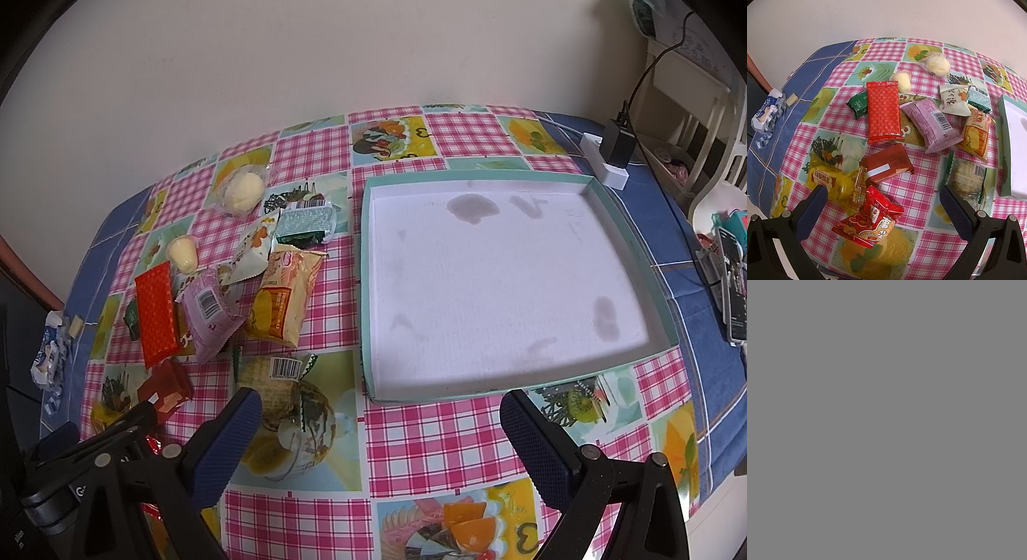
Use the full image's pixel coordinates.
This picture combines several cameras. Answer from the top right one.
What's the depth of the dark red bar at column 888, row 166 in this frame? Measure in cm.
About 18.1 cm
Calculate the distance from the yellow bread pack at column 834, row 180 to the purple pack at column 931, row 125. Measure in cm.
About 15.6 cm
Depth reading at the purple pack at column 931, row 125? Measure in cm.
About 18.9 cm
The orange pack at column 975, row 133 from the long red pack at column 883, row 112, distance? Measure in cm.
About 15.8 cm
Determine the distance from the dark red bar at column 888, row 166 to the red candy packet at column 871, row 220. Measure in cm.
About 7.8 cm
